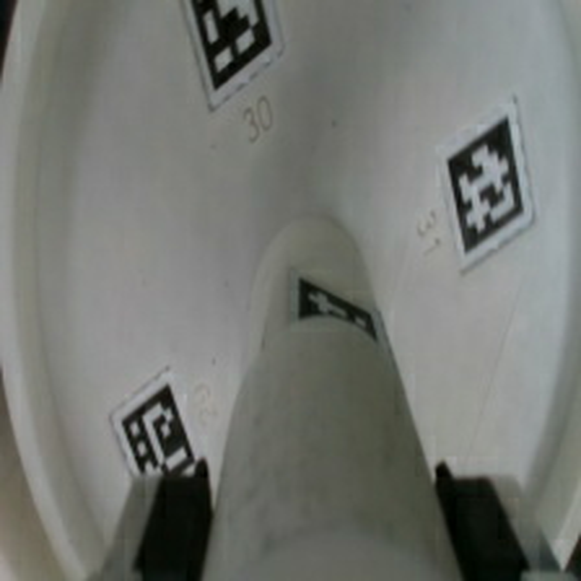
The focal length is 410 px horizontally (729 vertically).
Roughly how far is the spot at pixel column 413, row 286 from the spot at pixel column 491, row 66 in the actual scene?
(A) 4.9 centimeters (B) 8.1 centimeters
A
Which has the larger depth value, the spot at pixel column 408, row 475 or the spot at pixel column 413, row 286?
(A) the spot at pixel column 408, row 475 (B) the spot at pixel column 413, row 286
B
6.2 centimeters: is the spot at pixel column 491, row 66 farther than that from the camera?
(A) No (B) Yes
B
